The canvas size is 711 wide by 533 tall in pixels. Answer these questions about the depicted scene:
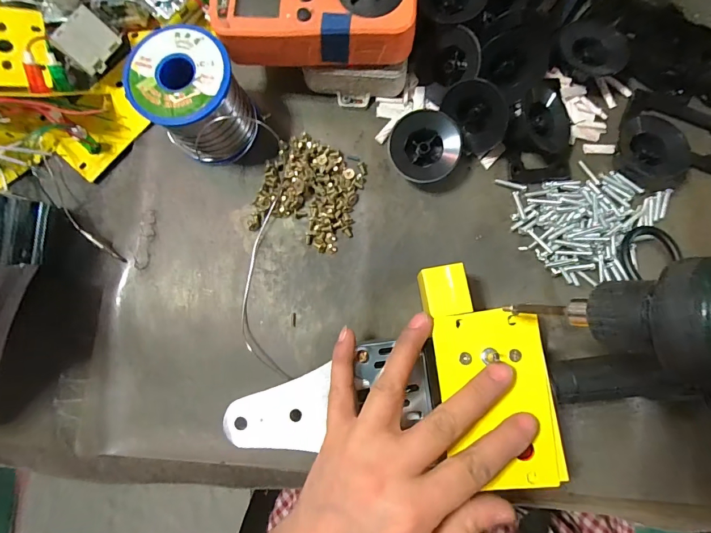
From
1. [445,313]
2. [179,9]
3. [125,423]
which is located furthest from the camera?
[179,9]

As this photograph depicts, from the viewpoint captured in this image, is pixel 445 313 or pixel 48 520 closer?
pixel 445 313

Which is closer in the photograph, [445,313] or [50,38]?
[445,313]

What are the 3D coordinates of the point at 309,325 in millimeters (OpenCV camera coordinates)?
(-32, 41, 268)

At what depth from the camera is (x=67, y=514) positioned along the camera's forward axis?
977 mm

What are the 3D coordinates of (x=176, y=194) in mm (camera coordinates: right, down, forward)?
(-136, -55, 292)

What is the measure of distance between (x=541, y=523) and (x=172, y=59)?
1.370 feet

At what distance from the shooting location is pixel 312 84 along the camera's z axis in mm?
286

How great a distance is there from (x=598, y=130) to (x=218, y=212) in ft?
0.947

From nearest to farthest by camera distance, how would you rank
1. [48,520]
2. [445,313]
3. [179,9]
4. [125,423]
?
[445,313] → [125,423] → [179,9] → [48,520]

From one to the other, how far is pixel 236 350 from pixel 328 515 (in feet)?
0.396

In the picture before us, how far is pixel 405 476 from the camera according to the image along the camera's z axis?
192 mm

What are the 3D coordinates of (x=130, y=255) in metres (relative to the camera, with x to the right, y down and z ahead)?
(-0.163, -0.008, 0.278)

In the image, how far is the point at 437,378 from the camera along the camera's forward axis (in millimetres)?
223

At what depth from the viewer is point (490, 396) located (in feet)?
0.672

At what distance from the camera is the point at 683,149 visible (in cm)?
26.4

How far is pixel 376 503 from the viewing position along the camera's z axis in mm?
188

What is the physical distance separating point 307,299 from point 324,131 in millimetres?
128

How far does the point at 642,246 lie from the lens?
269mm

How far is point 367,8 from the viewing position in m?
0.235

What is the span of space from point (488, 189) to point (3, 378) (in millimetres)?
373

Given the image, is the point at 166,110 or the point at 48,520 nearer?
the point at 166,110

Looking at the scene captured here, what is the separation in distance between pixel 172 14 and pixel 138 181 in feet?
0.421
